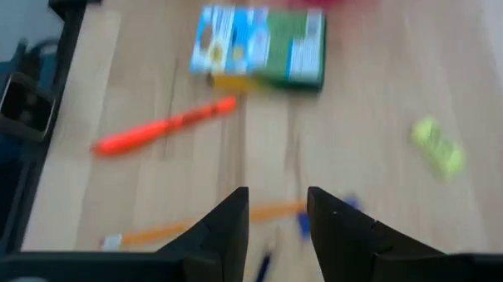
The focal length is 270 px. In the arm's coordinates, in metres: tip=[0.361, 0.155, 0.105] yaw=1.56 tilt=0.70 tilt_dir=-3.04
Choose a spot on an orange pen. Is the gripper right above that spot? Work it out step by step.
Orange pen: pixel (112, 145)
Spot straight below the gripper: (277, 219)
Gap right in the picture ≈ -0.142 m
Gap up in the picture ≈ 0.061 m
Picture right, in the arm's axes = (cos(yaw), sin(yaw)) = (cos(1.56), sin(1.56)) = (0.011, 1.000)
Picture up, in the arm's axes = (-sin(yaw), cos(yaw)) = (-1.000, 0.011)
Move = gap right * picture right + gap up * picture up = -0.142 * (0.011, 1.000) + 0.061 * (-1.000, 0.011) = (-0.063, -0.141) m
New position = tip + move = (0.361, 0.155) + (-0.063, -0.141) = (0.298, 0.014) m
Distance to move = sqrt((-0.063)^2 + (-0.141)^2) = 0.154 m
Lined up (within 0.02 m)? 0.154 >= 0.02, so no
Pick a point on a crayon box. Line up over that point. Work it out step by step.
Crayon box: pixel (260, 46)
Spot straight below the gripper: (277, 219)
Gap right in the picture ≈ -0.011 m
Gap up in the picture ≈ 0.146 m
Picture right, in the arm's axes = (cos(yaw), sin(yaw)) = (cos(1.56), sin(1.56)) = (0.011, 1.000)
Picture up, in the arm's axes = (-sin(yaw), cos(yaw)) = (-1.000, 0.011)
Move = gap right * picture right + gap up * picture up = -0.011 * (0.011, 1.000) + 0.146 * (-1.000, 0.011) = (-0.146, -0.009) m
New position = tip + move = (0.361, 0.155) + (-0.146, -0.009) = (0.215, 0.146) m
Distance to move = sqrt((-0.146)^2 + (-0.009)^2) = 0.146 m
Lined up before moving (within 0.02 m)? 0.146 >= 0.02, so no
